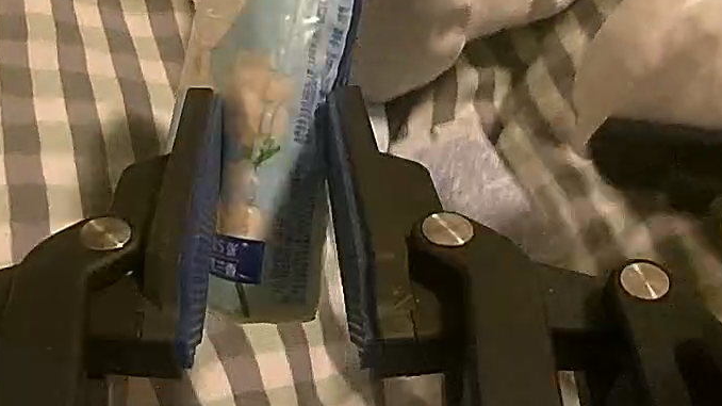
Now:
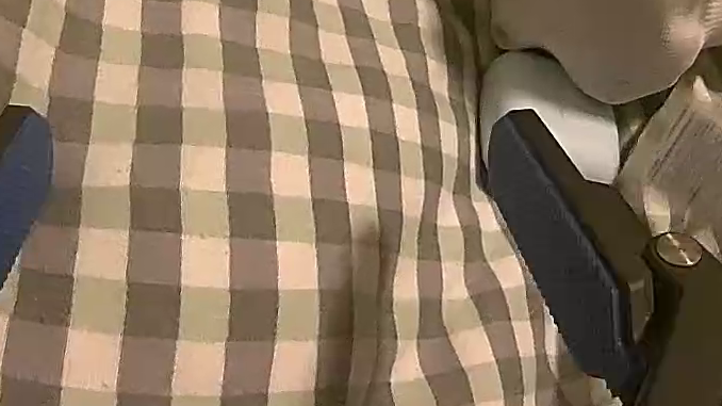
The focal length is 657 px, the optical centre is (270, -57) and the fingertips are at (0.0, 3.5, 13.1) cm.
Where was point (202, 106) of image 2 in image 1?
out of view
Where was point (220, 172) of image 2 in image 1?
[0, 171]
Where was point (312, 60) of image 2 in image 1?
[78, 74]
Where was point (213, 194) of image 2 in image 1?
out of view
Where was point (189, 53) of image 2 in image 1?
out of view
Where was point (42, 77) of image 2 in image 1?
out of view
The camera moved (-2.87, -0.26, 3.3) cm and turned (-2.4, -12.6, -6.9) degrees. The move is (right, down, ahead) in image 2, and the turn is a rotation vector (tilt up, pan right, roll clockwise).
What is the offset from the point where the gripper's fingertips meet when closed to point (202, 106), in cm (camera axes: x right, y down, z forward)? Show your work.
Match in image 1: out of view, so can't triangulate
Depth by eye ≈ 13.4 cm
Right of the camera = (x - centre x) · depth / focal length = (202 - 270) · 13.4 / 657 = -1.4 cm
Down from the camera = (y - centre y) · depth / focal length = (106 - (-57)) · 13.4 / 657 = 3.3 cm
Offset = (right, down, depth) - fingertips = (-1.4, 3.3, 13.4) - (0.0, 3.5, 13.1) = (-1.4, -0.2, 0.3) cm
If I closed now, would that point be between the fingertips? yes
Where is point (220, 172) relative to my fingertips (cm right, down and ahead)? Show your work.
Match in image 1: (0, 171)
Lens distortion: too large to triangulate
Depth by eye ≈ 12.3 cm
Right of the camera ≈ -1.0 cm
Down from the camera ≈ 4.5 cm
Offset = (right, down, depth) - fingertips = (-1.0, 4.5, 12.3) - (0.0, 3.5, 13.1) = (-1.0, 1.0, -0.8) cm
If I closed now, would that point be between the fingertips? yes
